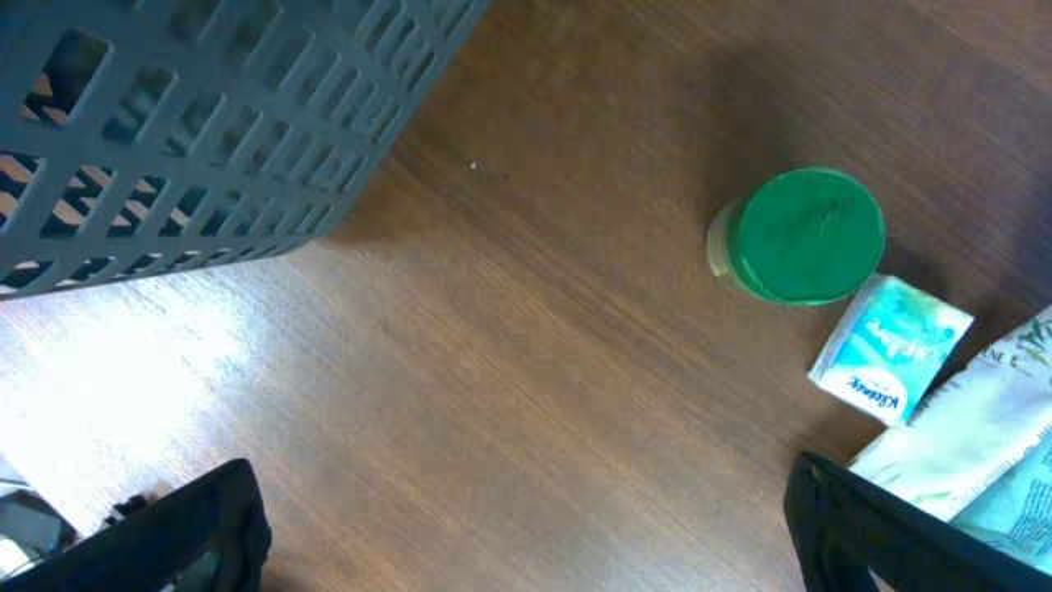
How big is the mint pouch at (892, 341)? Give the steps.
Real size ~ 7.3 cm
Edge pixels: (855, 404), (923, 292)
Size in the image = sqrt((923 - 855)**2 + (404 - 292)**2) = 131 px
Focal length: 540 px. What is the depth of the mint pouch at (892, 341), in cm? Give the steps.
Depth = focal length * real size / size in the image = 540 * 7.3 / 131 = 30.1 cm
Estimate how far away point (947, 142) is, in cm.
31.7
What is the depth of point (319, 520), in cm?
38.6
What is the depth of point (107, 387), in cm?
40.8
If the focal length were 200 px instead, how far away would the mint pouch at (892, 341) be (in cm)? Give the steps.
Depth = focal length * real size / size in the image = 200 * 7.3 / 131 = 11.1 cm
